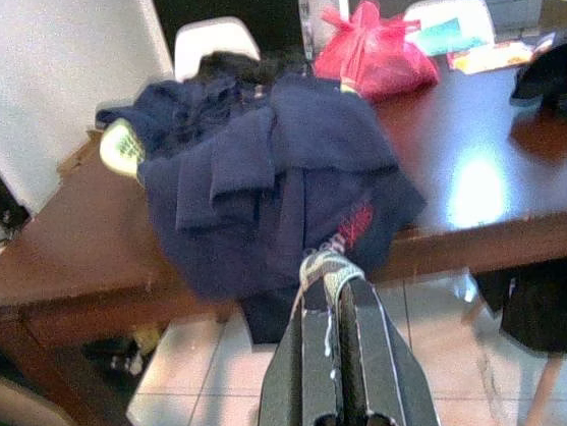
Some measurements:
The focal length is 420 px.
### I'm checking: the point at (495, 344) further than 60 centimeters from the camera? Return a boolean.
true

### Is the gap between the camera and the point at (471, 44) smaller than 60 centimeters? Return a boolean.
false

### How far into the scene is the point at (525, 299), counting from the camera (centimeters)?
roughly 62.6 centimeters

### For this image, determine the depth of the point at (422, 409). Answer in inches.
roughly 2.6 inches

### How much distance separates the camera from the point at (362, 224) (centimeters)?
roughly 35.6 centimeters

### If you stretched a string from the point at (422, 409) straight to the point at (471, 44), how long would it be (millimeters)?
roughly 1324 millimeters

